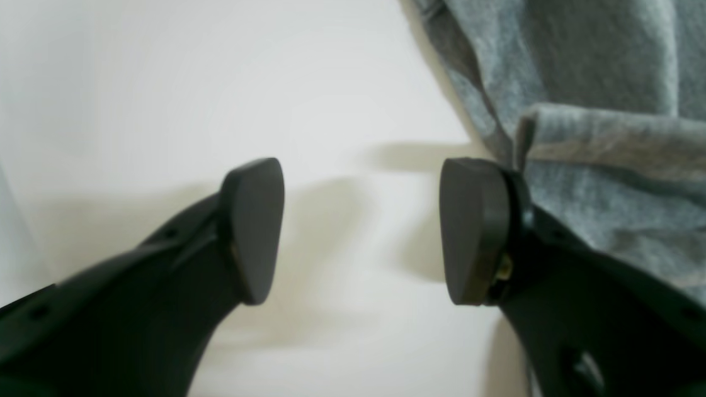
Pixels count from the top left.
camera range to point (335, 135): 16.1 cm
point (435, 115) z-depth: 14.2 cm
point (350, 158) depth (from camera): 16.1 cm
deeper of point (504, 75) and point (349, 202): point (349, 202)
camera depth of point (17, 163): 25.7 cm
measured distance point (156, 29) to point (435, 115): 15.2 cm
